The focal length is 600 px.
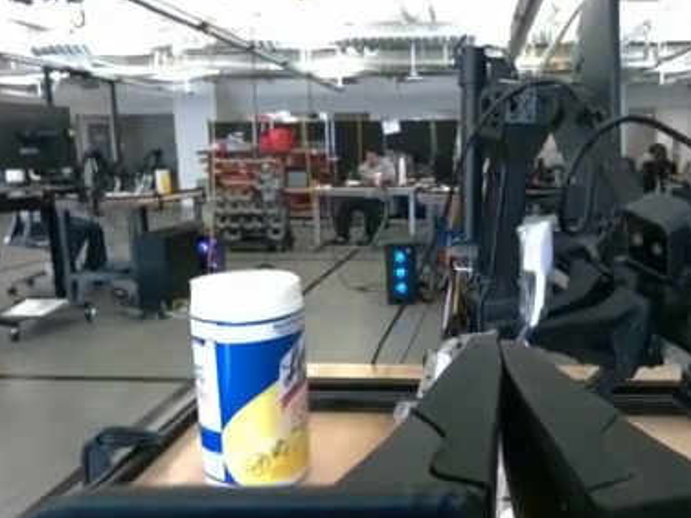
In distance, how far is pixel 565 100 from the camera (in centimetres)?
54.3

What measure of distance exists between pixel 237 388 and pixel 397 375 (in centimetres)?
28.2

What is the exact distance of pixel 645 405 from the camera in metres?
0.659

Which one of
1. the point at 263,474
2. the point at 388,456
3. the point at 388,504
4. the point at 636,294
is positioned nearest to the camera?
the point at 388,504

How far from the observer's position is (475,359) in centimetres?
9.4

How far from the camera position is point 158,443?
661mm

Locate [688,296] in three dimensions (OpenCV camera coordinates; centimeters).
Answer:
(21.7, 2.4, 34.8)

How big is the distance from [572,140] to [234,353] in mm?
362

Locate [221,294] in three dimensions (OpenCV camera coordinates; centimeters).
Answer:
(-10.7, 3.2, 55.5)

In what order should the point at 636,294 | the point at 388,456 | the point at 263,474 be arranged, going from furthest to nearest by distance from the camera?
1. the point at 263,474
2. the point at 636,294
3. the point at 388,456

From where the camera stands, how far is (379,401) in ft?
2.424

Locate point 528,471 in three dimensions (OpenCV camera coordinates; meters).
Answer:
(0.026, 0.030, 0.081)

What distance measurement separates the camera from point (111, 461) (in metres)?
0.631

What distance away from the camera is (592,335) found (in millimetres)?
372

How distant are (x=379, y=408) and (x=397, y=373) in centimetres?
7.5

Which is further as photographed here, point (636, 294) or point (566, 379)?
point (636, 294)

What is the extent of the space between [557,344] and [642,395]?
39.0cm

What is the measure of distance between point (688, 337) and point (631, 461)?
33.6cm

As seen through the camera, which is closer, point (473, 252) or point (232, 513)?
point (232, 513)

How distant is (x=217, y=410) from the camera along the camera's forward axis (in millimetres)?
568

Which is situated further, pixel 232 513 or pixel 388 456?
pixel 388 456

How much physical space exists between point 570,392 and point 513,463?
1.6 centimetres

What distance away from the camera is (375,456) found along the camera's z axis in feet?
0.210
